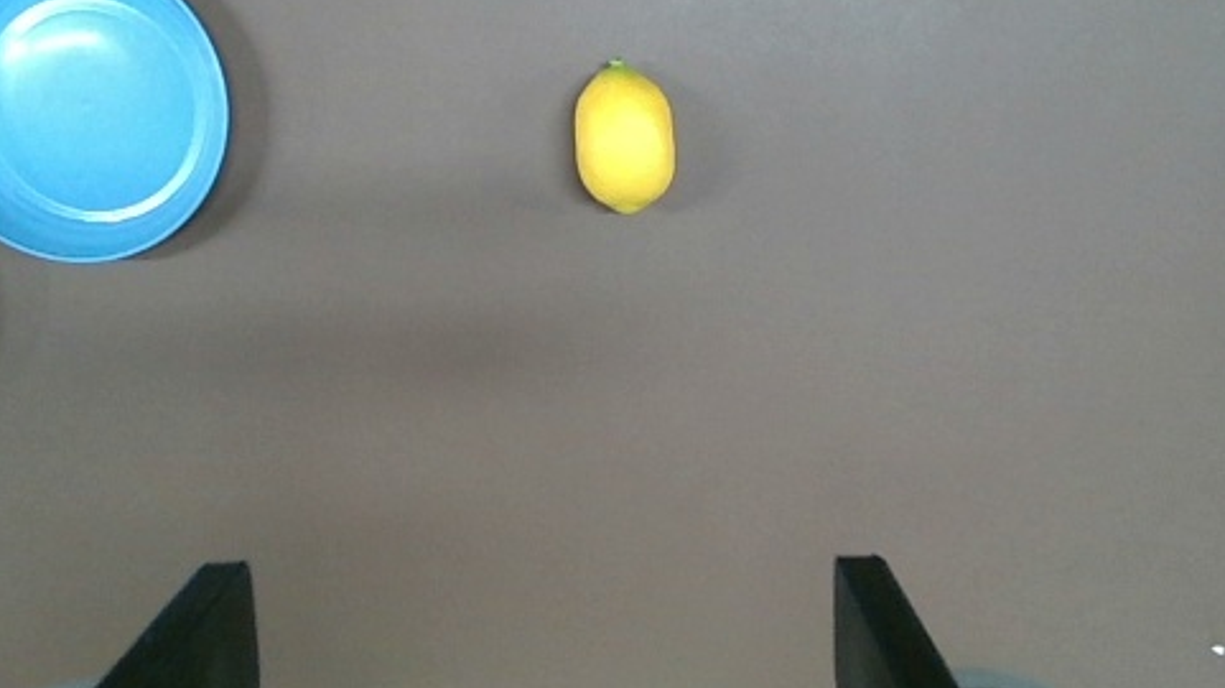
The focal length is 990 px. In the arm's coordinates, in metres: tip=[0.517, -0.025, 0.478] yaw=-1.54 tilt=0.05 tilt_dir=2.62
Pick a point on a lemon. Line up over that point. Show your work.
Lemon: at (625, 118)
Where the gripper would land: (604, 199)
Gap right in the image ≈ 0.013 m
Gap up in the image ≈ 0.050 m
Image right, in the arm's axes = (cos(yaw), sin(yaw)) = (cos(-1.54), sin(-1.54)) = (0.031, -1.000)
Image up, in the arm's axes = (-sin(yaw), cos(yaw)) = (1.000, 0.031)
Move = gap right · image right + gap up · image up = 0.013 · (0.031, -1.000) + 0.050 · (1.000, 0.031) = (0.050, -0.011) m
Goal = tip + move = (0.517, -0.025) + (0.050, -0.011) = (0.567, -0.036) m
Length of the move = √(0.050² + (-0.011)²) = 0.051 m
Already lined up (within 0.02 m)? 0.051 ≥ 0.02, so no
